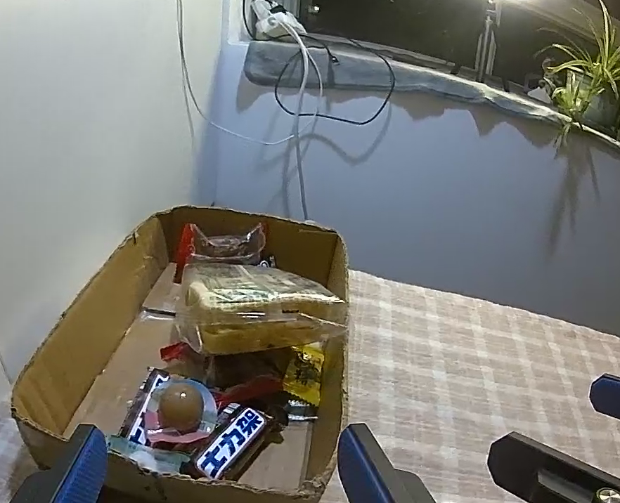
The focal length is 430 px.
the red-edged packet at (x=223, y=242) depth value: 0.37m.
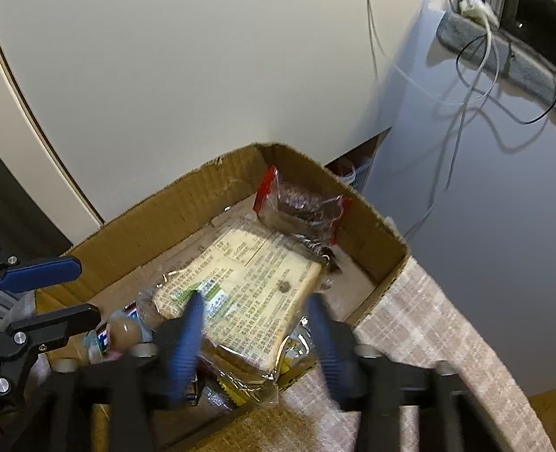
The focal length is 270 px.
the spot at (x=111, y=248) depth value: 0.20m.
